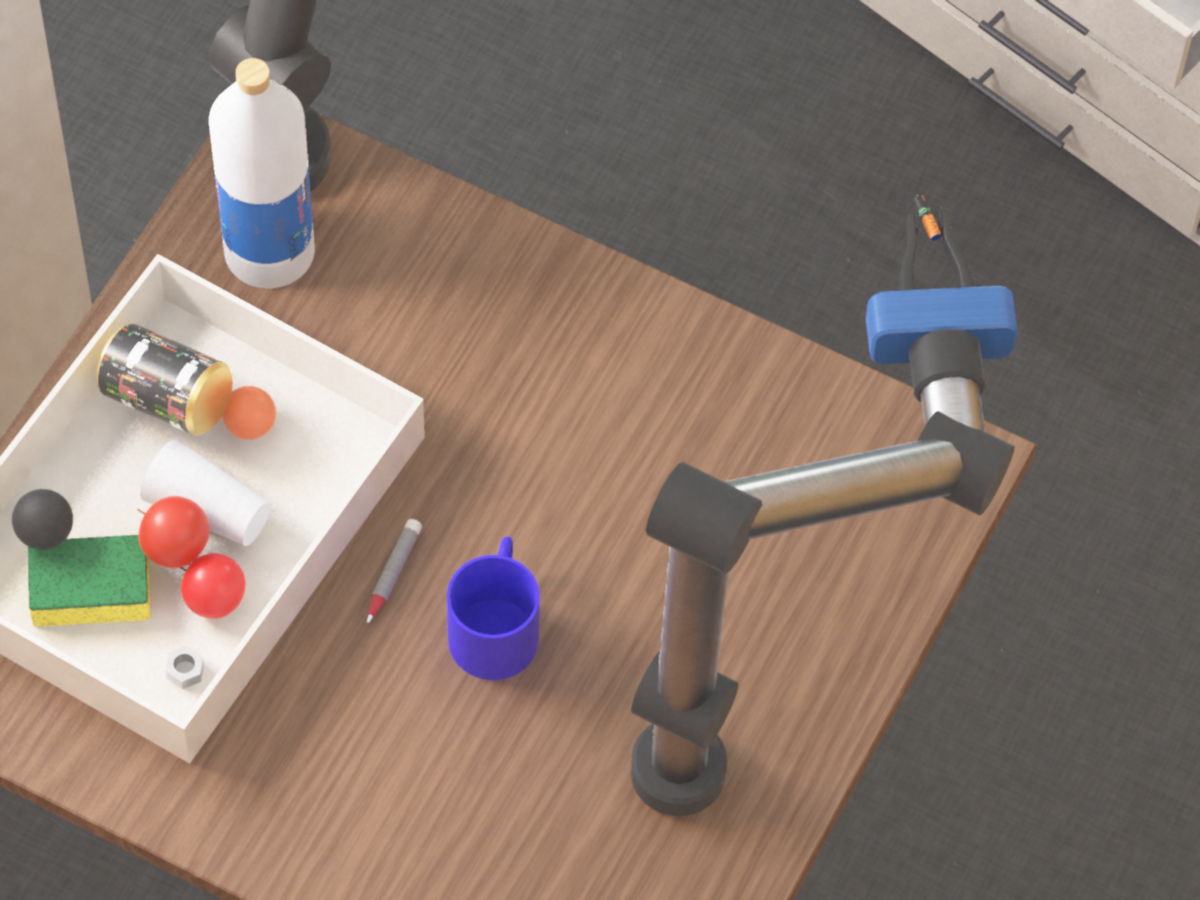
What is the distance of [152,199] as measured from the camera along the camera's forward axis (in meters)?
5.121

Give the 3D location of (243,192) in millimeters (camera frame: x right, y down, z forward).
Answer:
(-334, -241, 3871)

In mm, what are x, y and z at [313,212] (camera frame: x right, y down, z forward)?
(-282, -233, 4063)

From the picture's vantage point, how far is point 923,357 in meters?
3.563

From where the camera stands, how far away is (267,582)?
386.4cm

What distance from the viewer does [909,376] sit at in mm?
5022

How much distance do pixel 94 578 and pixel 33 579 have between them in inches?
2.21

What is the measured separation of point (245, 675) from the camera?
3800 mm

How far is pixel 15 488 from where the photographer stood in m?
3.899

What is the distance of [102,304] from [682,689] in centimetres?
78.8

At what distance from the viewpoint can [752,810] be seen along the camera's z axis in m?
3.767

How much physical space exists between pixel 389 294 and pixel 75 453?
34.5 cm

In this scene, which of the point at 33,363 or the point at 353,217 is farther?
the point at 33,363

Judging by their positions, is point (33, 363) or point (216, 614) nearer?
point (216, 614)

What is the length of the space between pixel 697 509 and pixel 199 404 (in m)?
0.705

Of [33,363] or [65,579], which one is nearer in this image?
[65,579]

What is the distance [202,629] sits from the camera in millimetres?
3840
